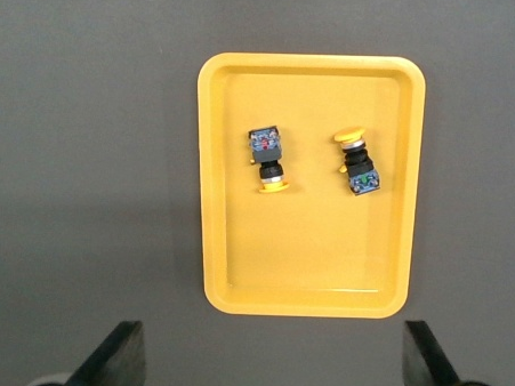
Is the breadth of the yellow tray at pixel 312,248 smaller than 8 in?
no
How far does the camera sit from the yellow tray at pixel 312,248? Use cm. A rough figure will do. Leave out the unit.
59
